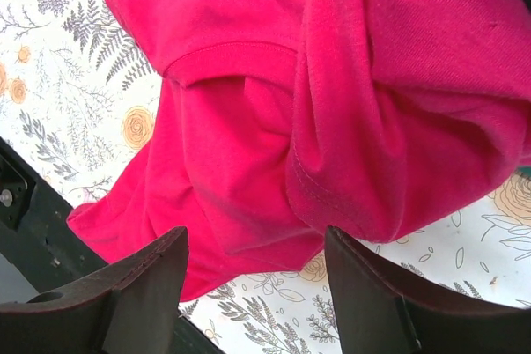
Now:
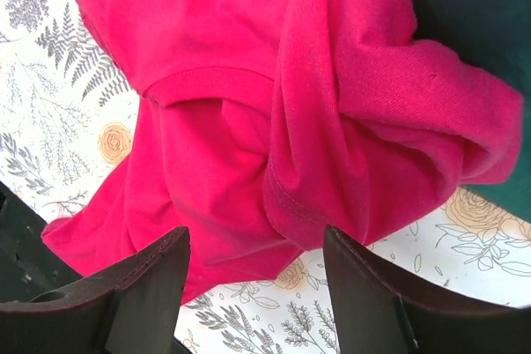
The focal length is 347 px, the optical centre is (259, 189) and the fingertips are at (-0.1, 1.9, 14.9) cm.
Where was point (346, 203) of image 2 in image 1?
[378, 187]
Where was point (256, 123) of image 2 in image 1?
[281, 102]
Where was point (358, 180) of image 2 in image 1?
[394, 160]
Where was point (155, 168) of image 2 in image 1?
[176, 152]
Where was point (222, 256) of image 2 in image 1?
[244, 245]
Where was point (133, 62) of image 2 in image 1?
[153, 40]
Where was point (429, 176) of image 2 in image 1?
[481, 154]
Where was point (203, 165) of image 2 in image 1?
[224, 147]
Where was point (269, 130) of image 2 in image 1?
[292, 107]
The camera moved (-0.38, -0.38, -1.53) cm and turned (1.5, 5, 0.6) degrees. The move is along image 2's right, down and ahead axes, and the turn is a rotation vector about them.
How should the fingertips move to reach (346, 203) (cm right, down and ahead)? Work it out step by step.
Match in image 1: (378, 187)
Lens distortion: small
With the camera's turn undone = (378, 187) rotated by (-1.5, -5, -0.6) degrees = (345, 195)
Shift in y = 195 − 203 = -8 px, too small to triangulate
Estimated depth ≈ 15.4 cm
Right of the camera = (x − centre x) × depth / focal length = (346 − 259) × 15.4 / 347 = 3.9 cm
Down from the camera = (y − centre y) × depth / focal length = (203 − 189) × 15.4 / 347 = 0.6 cm
Offset = (right, down, depth) − fingertips = (3.9, 0.6, 15.4) − (-0.1, 1.9, 14.9) = (4.0, -1.3, 0.5) cm
Would closing now pinch that exact spot? maybe
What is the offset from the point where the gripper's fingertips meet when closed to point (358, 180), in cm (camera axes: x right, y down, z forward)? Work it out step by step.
Match in image 1: (394, 160)
Lens distortion: small
With the camera's turn undone = (394, 160) rotated by (-1.5, -5, -0.6) degrees = (360, 169)
Shift in y = 169 − 180 = -11 px
Pixels from centre = 169 − 189 = -20 px
Depth = (focal length × move down − pixels from centre × move ahead) / shift = (347 × (-0.38) − (-20) × (-1.53)) / (-11) = (-131.86 − 30.6) / (-11) = -162.46 / (-11) = 14.8 cm
Right of the camera = (x − centre x) × depth / focal length = (358 − 259) × 14.8 / 347 = 4.2 cm
Down from the camera = (y − centre y) × depth / focal length = (180 − 189) × 14.8 / 347 = -0.4 cm
Offset = (right, down, depth) − fingertips = (4.2, -0.4, 14.8) − (-0.1, 1.9, 14.9) = (4.3, -2.3, -0.1) cm
Would closing now pinch that exact spot? no
